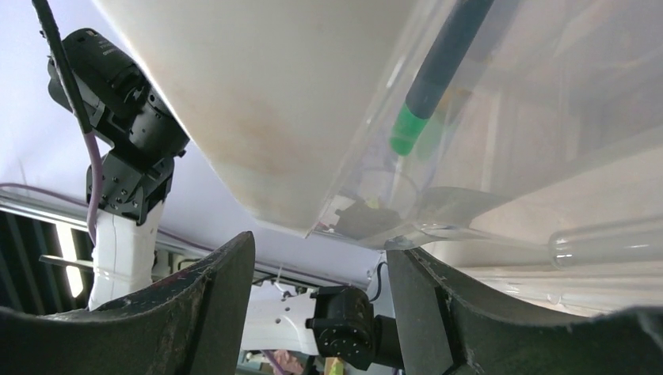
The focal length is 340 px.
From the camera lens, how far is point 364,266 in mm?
821

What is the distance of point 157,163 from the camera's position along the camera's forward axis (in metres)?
0.34

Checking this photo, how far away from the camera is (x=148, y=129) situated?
30.8 cm

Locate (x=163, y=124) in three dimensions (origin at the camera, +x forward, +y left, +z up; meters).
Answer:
(0.304, 0.150, 0.056)

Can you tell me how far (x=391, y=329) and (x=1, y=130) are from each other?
0.80 m

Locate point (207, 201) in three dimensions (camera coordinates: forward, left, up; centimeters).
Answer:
(75.8, 27.5, -3.1)

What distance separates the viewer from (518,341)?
0.160 feet

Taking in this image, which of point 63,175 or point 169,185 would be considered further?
point 63,175

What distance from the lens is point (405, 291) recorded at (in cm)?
11.4

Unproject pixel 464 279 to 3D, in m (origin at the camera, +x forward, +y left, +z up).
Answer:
(0.091, -0.036, -0.025)

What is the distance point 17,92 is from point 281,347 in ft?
2.14

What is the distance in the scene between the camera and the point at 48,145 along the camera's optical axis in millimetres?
665

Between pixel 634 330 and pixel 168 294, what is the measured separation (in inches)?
3.24

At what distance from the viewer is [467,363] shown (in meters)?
0.07

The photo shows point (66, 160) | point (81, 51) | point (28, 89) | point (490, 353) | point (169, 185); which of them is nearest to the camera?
point (490, 353)

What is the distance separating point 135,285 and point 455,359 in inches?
17.11

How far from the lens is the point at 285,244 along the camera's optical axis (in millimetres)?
805

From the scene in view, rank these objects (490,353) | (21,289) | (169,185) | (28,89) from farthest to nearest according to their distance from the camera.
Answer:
(21,289) > (28,89) > (169,185) > (490,353)

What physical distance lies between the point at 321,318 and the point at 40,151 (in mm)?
663

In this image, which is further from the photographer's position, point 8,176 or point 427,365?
point 8,176

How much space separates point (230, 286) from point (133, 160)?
10.70 inches

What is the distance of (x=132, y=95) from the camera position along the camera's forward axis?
0.30m

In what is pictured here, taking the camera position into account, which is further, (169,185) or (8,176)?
(8,176)
